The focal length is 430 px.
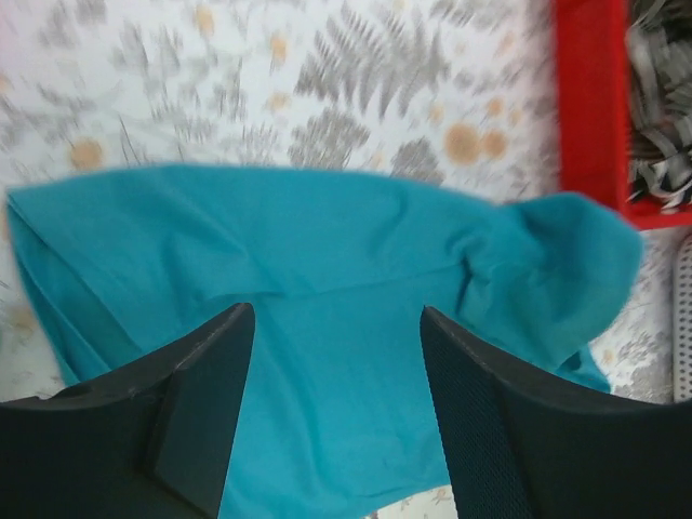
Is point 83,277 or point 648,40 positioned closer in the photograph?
point 83,277

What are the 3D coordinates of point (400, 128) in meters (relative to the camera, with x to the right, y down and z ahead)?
(0.057, -0.123, 0.384)

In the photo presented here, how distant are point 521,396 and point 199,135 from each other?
305 millimetres

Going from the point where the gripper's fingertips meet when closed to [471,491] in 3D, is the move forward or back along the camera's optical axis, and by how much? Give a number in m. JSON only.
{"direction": "back", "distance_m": 0.056}

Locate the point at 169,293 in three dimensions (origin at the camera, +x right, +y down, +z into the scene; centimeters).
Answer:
(-12.1, 2.2, 30.5)

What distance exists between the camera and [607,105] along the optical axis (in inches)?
15.51

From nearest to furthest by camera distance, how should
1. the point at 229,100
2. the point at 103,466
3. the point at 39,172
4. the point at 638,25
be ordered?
the point at 103,466
the point at 39,172
the point at 229,100
the point at 638,25

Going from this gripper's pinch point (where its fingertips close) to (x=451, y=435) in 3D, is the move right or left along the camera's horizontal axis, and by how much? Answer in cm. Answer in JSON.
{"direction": "right", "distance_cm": 3.1}

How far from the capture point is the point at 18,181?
27.5cm

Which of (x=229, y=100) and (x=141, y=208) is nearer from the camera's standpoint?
(x=141, y=208)

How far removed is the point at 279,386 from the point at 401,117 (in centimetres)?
25.8

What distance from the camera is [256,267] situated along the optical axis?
322 mm

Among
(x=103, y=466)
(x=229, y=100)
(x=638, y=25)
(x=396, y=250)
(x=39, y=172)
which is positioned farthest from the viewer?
(x=638, y=25)

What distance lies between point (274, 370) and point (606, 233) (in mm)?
302

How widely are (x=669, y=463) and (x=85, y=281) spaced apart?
1.041 feet

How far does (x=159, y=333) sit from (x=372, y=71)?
278 millimetres

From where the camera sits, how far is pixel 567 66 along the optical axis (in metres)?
0.44

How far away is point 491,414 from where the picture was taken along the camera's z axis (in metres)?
0.08

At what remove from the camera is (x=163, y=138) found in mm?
308

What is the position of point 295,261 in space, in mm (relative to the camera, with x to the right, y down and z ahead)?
(-33, -2, 338)

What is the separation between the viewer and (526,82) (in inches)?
17.28

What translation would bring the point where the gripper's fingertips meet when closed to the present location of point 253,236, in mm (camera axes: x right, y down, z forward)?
(-63, -39, 175)

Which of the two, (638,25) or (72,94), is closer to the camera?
(72,94)

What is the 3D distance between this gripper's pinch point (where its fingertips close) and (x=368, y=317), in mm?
230

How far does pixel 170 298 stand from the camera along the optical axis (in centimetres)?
30.6

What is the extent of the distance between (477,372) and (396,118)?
13.01 inches

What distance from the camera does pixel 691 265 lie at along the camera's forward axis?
1.705 ft
